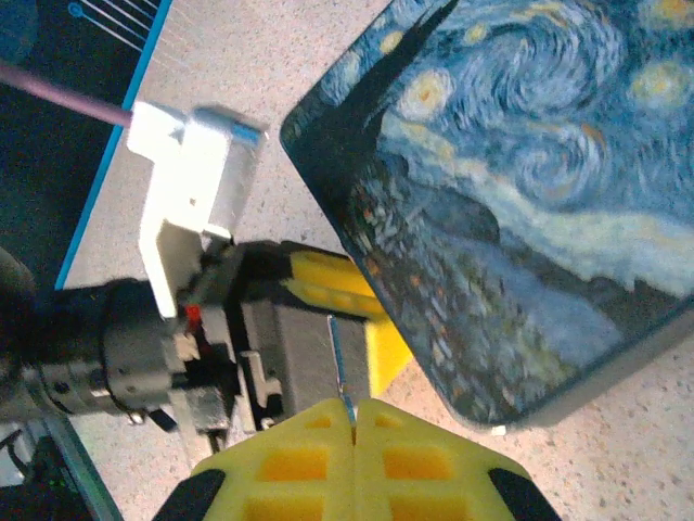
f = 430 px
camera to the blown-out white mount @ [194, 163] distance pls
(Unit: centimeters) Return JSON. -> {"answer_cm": 14.1}
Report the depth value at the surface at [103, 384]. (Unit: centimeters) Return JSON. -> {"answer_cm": 16.6}
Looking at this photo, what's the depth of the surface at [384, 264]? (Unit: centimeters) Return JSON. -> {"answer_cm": 15.4}
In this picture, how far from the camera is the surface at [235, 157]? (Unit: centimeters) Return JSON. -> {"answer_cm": 14.2}
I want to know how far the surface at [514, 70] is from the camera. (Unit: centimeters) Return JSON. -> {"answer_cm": 13.6}
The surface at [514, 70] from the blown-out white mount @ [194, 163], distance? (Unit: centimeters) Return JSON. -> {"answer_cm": 10.9}
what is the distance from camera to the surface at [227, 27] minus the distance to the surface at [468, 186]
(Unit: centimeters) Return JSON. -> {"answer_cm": 34.2}
